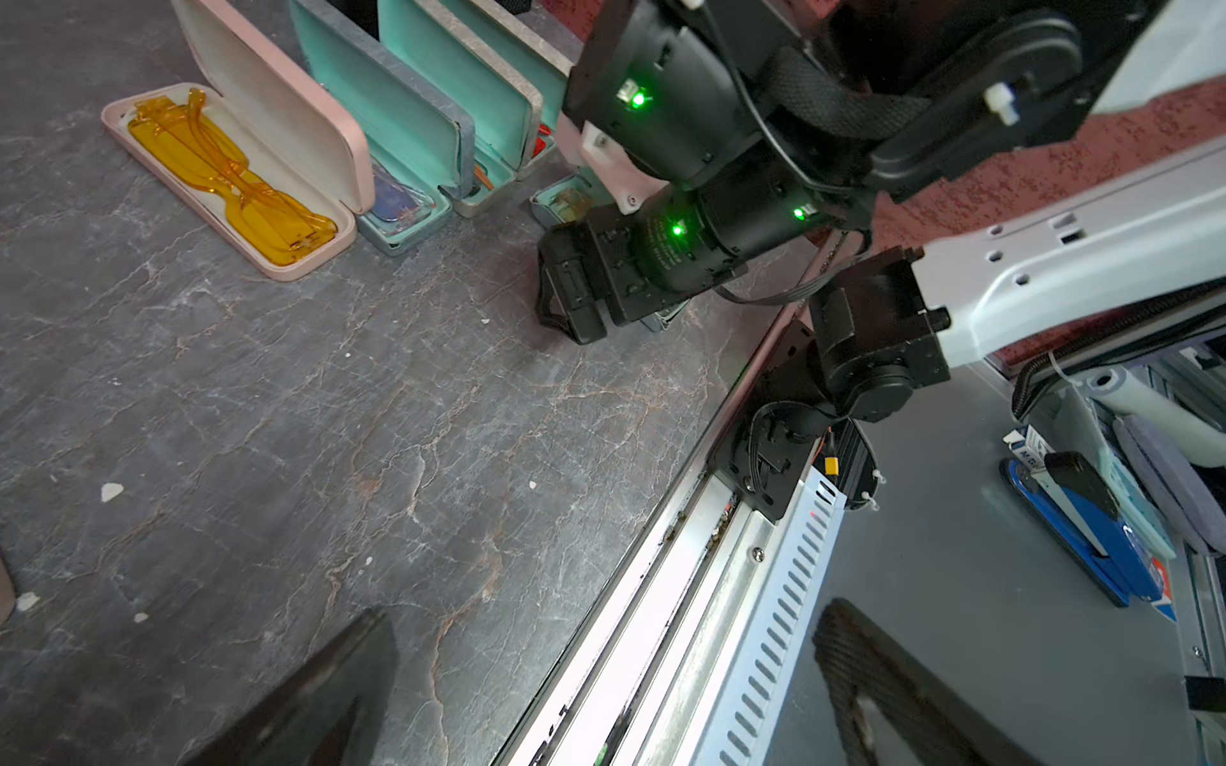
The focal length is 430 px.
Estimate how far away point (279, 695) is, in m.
0.07
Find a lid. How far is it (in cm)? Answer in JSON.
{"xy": [283, 105], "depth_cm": 29.0}
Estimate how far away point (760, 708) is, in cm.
28.1
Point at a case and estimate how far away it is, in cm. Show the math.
Position in the image: (300, 139)
Opposite edges: (187, 203), (305, 73)
Apparent size = √((305 - 187)² + (203 - 73)²) = 176 px
Actual size ≈ 11.8 cm
Depth = focal length · actual size / apparent size = 430 · 11.8 / 176 = 28.8 cm
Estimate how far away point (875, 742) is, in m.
0.08
